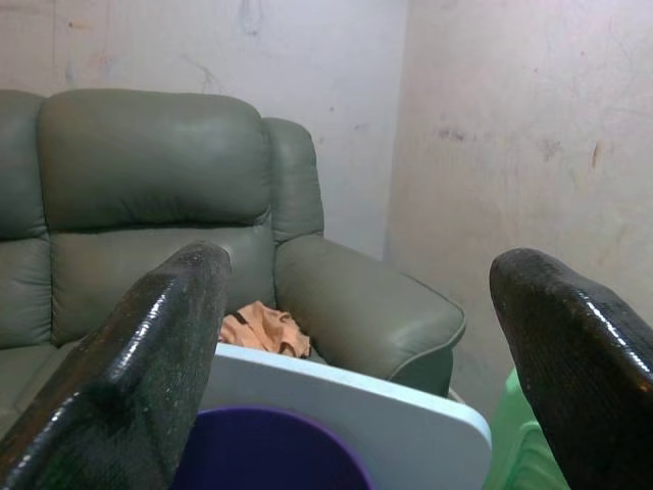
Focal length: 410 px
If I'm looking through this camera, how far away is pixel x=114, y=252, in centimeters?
Its depth is about 96.1 centimeters.
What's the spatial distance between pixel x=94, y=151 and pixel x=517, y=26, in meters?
Best guess: 1.027 meters.
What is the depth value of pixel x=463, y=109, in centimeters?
Pixel x=463, y=109 sits about 114.9 centimeters away.
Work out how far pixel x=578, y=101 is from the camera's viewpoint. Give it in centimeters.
Depth: 84.3 centimeters.
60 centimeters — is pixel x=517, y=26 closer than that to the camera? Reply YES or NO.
NO
